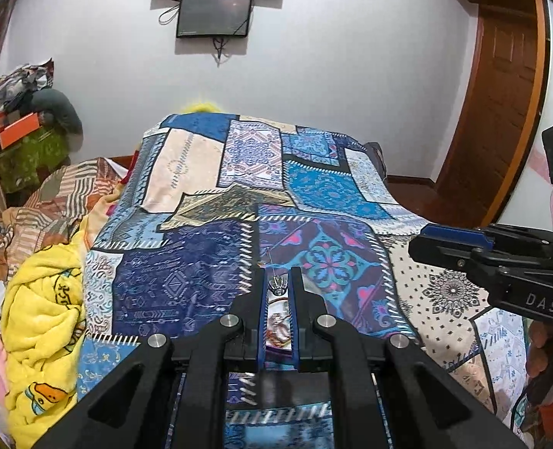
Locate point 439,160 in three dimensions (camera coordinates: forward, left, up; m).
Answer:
(1.807, -1.567, 0.603)

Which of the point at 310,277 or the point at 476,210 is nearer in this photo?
the point at 310,277

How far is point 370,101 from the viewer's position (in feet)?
4.575

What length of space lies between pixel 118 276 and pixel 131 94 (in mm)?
1324

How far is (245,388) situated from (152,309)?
0.460 ft

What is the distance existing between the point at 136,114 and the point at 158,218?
47.08 inches

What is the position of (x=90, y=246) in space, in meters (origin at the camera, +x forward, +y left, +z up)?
(0.322, 0.328, -0.043)

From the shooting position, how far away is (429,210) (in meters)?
1.699

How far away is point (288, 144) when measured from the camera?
705mm

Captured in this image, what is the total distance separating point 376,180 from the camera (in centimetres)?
71.4

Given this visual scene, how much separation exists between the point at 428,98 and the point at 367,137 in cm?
67.8

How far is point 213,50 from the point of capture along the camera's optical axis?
102.5 centimetres

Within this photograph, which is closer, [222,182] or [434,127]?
[222,182]

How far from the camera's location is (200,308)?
237 millimetres

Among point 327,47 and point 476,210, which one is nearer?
point 327,47

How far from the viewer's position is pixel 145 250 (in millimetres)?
312

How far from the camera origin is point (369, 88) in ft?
4.351
